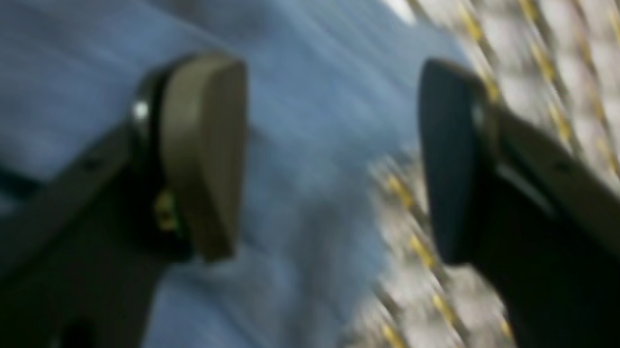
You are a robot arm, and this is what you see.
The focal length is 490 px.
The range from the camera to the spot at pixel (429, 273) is 8.5 inches.
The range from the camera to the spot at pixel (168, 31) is 6.6 inches.
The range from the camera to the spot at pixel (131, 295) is 3.5 inches.
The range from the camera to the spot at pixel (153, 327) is 7.0 inches.
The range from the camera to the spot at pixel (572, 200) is 2.7 inches.
